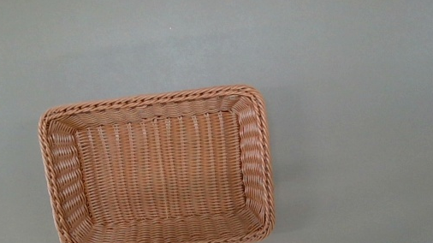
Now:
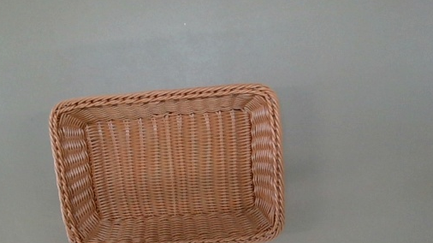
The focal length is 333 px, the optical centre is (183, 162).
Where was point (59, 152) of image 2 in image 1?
[49, 159]
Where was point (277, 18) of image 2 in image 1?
[261, 19]
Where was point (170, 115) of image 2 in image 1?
[159, 118]
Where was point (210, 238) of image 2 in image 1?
[201, 239]
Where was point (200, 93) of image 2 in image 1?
[187, 96]
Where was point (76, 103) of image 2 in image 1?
[64, 110]
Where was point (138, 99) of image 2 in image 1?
[125, 104]
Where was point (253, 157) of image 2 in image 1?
[242, 158]
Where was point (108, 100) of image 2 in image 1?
[95, 106]
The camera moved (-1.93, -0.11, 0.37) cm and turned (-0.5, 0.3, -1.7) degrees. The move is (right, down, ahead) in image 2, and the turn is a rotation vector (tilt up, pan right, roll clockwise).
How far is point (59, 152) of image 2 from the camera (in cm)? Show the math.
Same point in image 1: (49, 159)
Lens distortion: small
Without the rotation = (49, 159) rotated by (0.5, -0.3, 1.7) degrees = (47, 152)
Disparity in x = 47 − 59 = -12 px
Pixels from centre = 47 − 183 = -136 px
Depth = (focal length × move right − pixels from centre × move ahead) / disparity = (333 × (-1.93) − (-136) × 0.37) / (-12) = (-642.69 − (-50.32)) / (-12) = -592.37 / (-12) = 49.4 cm
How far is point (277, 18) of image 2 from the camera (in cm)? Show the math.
Same point in image 1: (261, 19)
Lens distortion: small
Without the rotation = (261, 19) rotated by (0.5, -0.3, 1.7) degrees = (264, 18)
Disparity in x = 264 − 277 = -13 px
Pixels from centre = 264 − 183 = 81 px
Depth = (focal length × move right − pixels from centre × move ahead) / disparity = (333 × (-1.93) − 81 × 0.37) / (-13) = (-642.69 − 29.97) / (-13) = -672.66 / (-13) = 51.7 cm
